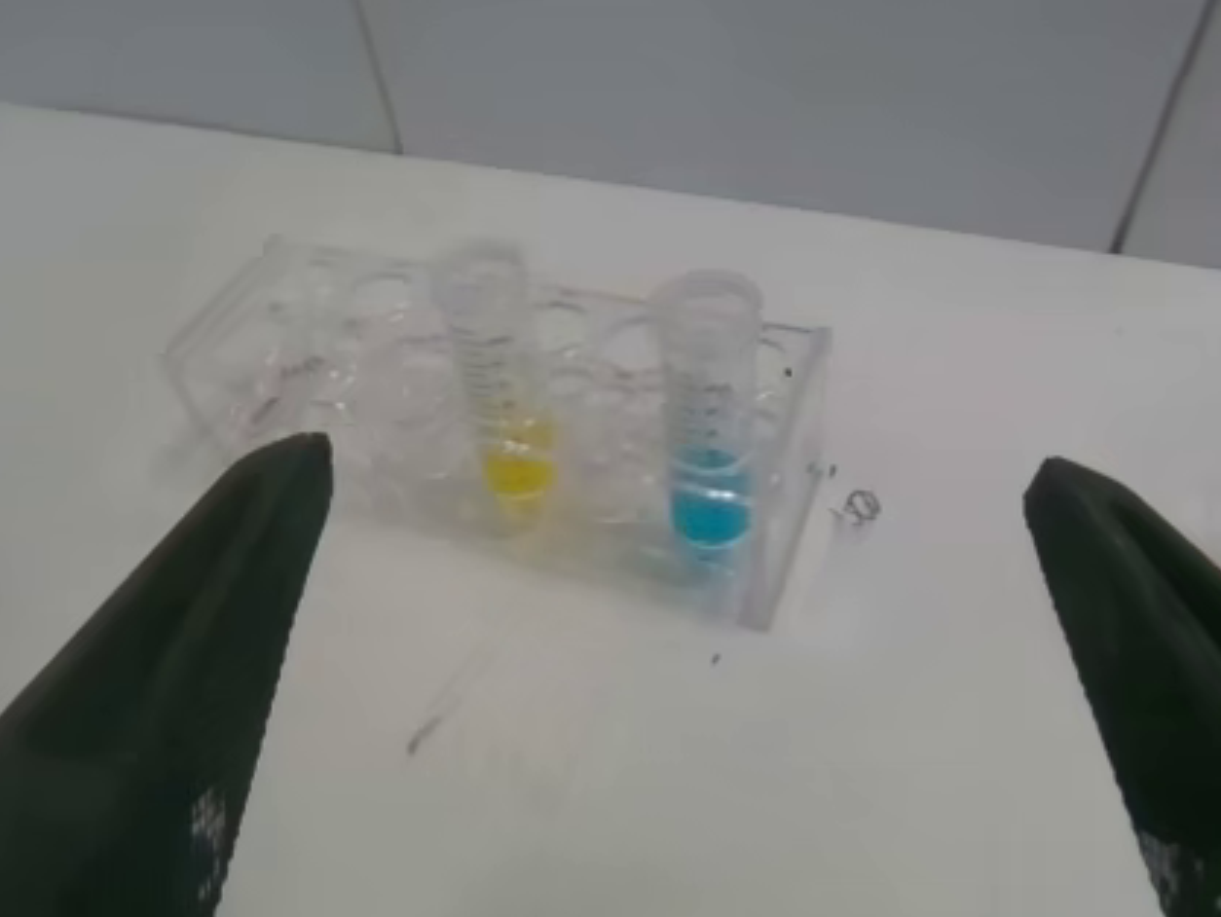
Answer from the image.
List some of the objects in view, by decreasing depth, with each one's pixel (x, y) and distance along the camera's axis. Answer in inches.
1. tube with yellow liquid: [480, 287], 11.4 in
2. tube with blue liquid: [708, 328], 10.5 in

